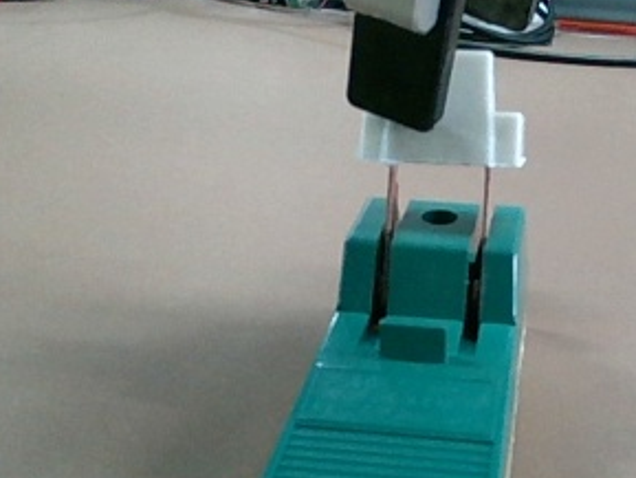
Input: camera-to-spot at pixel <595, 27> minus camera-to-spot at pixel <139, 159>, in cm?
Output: Around 23.2 centimetres
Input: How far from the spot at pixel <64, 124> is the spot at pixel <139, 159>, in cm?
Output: Around 6.4 centimetres
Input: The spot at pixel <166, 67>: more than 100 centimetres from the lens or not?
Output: No
